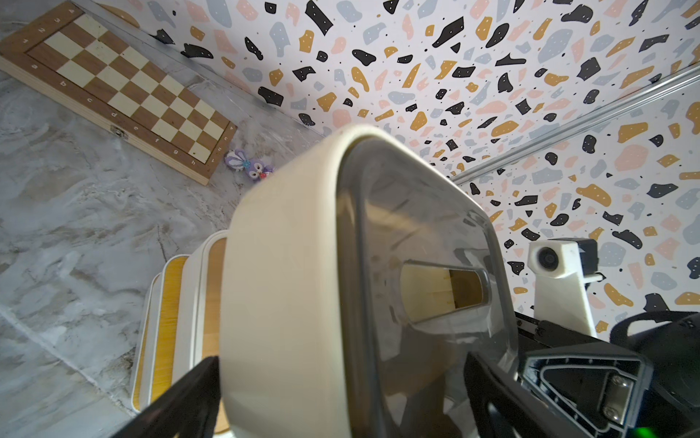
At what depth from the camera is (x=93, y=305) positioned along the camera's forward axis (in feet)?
0.955

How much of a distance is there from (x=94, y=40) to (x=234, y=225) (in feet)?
1.495

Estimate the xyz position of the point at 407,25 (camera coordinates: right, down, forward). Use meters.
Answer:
(0.111, -0.342, 0.443)

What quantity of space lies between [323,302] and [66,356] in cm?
38.1

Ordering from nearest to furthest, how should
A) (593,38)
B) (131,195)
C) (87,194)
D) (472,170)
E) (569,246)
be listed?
(569,246) < (87,194) < (131,195) < (593,38) < (472,170)

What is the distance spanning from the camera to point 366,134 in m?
0.086

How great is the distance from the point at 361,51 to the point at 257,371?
54.8 centimetres

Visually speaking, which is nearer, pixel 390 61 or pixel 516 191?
pixel 390 61

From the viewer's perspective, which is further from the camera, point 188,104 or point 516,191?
point 516,191

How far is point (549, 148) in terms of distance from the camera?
72.4cm

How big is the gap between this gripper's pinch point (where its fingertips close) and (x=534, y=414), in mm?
58

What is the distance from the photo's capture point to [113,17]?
0.400m

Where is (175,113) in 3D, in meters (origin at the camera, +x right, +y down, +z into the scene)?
(-0.266, -0.167, 0.381)

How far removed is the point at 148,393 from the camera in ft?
0.575

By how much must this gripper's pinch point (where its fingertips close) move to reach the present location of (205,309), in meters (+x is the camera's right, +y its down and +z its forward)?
(-0.089, -0.002, 0.061)

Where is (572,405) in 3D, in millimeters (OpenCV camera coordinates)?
(160, 116, 172)

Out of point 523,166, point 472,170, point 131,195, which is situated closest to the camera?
point 131,195

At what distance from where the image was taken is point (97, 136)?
0.334 metres

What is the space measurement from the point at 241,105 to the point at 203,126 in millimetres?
127

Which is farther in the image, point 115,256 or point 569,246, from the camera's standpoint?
point 115,256

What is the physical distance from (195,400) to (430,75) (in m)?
0.626

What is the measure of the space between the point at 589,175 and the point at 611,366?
0.712 m

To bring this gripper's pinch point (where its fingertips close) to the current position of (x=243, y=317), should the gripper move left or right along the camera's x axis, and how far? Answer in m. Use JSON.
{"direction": "left", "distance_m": 0.033}

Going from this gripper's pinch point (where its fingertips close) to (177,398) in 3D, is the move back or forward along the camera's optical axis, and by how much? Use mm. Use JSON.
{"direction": "back", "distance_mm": 23}

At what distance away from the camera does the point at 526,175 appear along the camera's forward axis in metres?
0.759

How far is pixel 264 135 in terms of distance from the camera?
523 mm

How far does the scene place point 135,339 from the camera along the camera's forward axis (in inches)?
12.15
